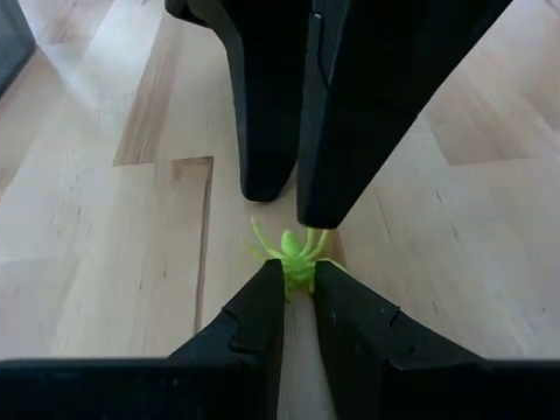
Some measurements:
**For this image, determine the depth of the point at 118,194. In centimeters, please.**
14.3 cm from the camera.

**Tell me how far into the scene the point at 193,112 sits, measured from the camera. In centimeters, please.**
The point at 193,112 sits about 17.1 cm away.

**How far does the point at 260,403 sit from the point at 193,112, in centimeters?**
My estimate is 14.4 cm.

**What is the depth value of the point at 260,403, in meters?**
Roughly 0.051 m.

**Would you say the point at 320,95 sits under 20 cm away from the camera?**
yes

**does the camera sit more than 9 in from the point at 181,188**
no

